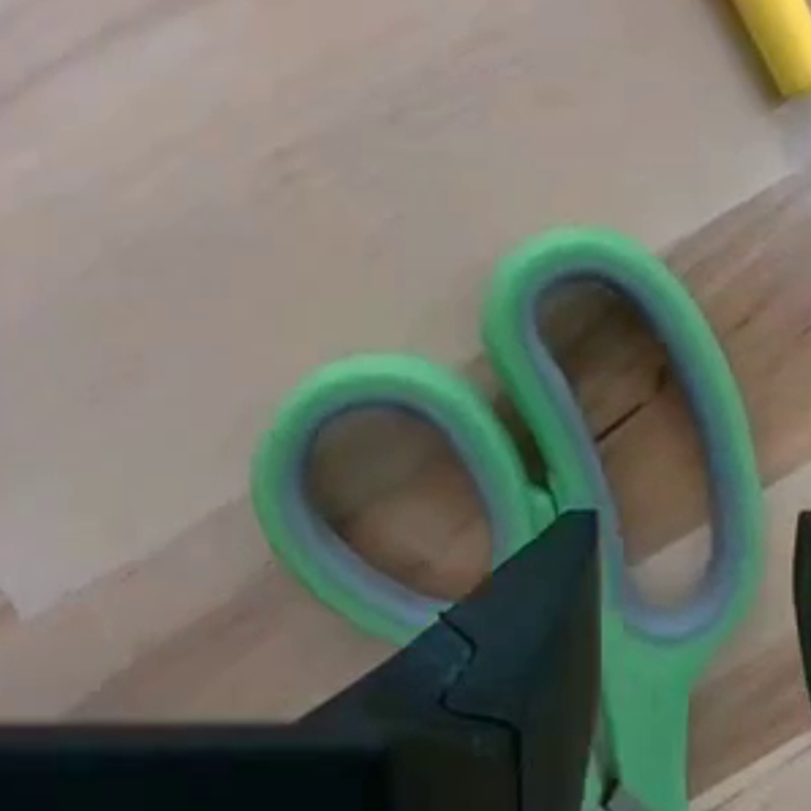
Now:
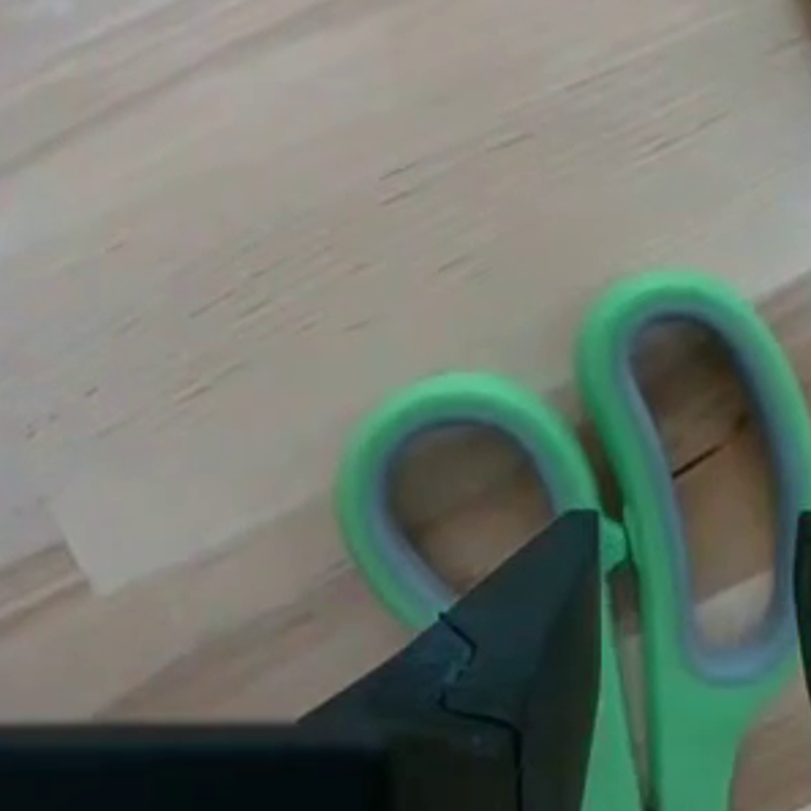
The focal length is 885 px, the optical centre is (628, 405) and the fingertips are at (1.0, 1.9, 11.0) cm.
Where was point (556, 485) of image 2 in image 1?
[476, 460]
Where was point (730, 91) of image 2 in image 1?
[613, 39]
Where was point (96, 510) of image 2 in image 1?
[9, 529]
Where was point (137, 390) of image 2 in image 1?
[37, 404]
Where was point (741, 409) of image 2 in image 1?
[660, 364]
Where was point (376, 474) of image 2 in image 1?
[292, 467]
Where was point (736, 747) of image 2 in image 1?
[687, 705]
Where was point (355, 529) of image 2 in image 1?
[275, 524]
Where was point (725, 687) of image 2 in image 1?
[670, 646]
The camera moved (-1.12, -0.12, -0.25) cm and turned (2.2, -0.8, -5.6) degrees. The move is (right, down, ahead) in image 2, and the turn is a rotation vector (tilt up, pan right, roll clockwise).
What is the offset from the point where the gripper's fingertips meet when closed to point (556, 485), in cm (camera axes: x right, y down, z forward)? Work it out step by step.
Match in image 1: (476, 460)
Lens distortion: small
With the camera's turn undone = (476, 460) rotated by (-2.2, 0.8, 5.6) degrees = (482, 479)
Parallax in x = 482 - 556 = -74 px
Pixels from centre = 482 - 628 = -146 px
Depth = (focal length * move right - pixels from centre * move ahead) / parallax = (885 * (-1.12) - (-146) * (-0.25)) / (-74) = (-991.2 - 36.5) / (-74) = -1027.7 / (-74) = 13.9 cm
Right of the camera = (x - centre x) * depth / focal length = (556 - 628) * 13.9 / 885 = -1.1 cm
Down from the camera = (y - centre y) * depth / focal length = (485 - 405) * 13.9 / 885 = 1.3 cm
Offset = (right, down, depth) - fingertips = (-1.1, 1.3, 13.9) - (1.0, 1.9, 11.0) = (-2.1, -0.6, 2.9) cm
Is that point where the fingertips would close? no
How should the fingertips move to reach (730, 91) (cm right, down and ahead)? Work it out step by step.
Match in image 1: (613, 39)
Lens distortion: small
With the camera's turn undone = (613, 39) rotated by (-2.2, 0.8, 5.6) degrees = (659, 79)
Parallax in x = 659 - 730 = -71 px
Pixels from centre = 659 - 628 = 31 px
Depth = (focal length * move right - pixels from centre * move ahead) / parallax = (885 * (-1.12) - 31 * (-0.25)) / (-71) = (-991.2 - (-7.75)) / (-71) = -983.45 / (-71) = 13.9 cm
Right of the camera = (x - centre x) * depth / focal length = (730 - 628) * 13.9 / 885 = 1.6 cm
Down from the camera = (y - centre y) * depth / focal length = (91 - 405) * 13.9 / 885 = -4.9 cm
Offset = (right, down, depth) - fingertips = (1.6, -4.9, 13.9) - (1.0, 1.9, 11.0) = (0.6, -6.8, 2.9) cm
Is that point where the fingertips would close? no
